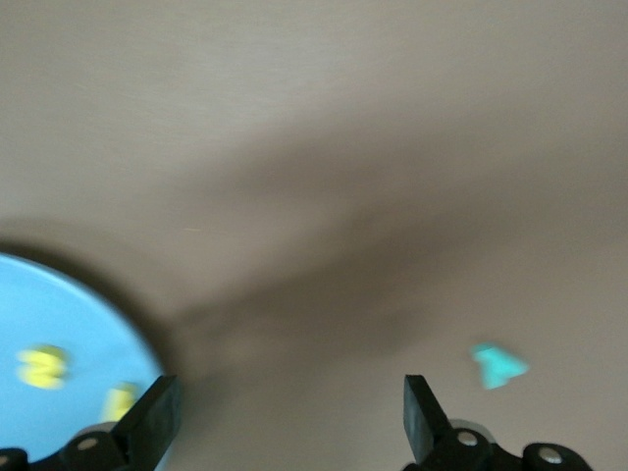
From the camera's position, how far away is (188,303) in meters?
0.23

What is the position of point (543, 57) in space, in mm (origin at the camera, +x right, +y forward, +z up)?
(121, 202, 98)

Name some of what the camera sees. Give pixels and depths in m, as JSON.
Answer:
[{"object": "blue plate", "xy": [59, 335], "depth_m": 0.223}]

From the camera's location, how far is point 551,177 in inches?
8.72

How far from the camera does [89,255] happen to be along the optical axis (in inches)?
8.56

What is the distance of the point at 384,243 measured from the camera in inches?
8.93

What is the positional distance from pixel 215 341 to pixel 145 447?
0.12 m

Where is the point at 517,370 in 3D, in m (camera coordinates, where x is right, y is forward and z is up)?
(0.137, 0.257, -0.089)

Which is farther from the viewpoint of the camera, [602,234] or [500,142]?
[602,234]

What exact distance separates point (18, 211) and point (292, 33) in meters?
0.18

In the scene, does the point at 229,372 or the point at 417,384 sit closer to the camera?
the point at 417,384

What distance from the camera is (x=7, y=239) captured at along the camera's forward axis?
21.2 cm

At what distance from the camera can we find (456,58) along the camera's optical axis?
19.9 centimetres

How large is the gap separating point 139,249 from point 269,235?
75 millimetres

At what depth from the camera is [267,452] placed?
267mm

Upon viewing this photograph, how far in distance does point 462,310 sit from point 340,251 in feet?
0.29

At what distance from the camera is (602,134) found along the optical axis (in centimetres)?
21.6

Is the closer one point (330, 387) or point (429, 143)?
point (429, 143)
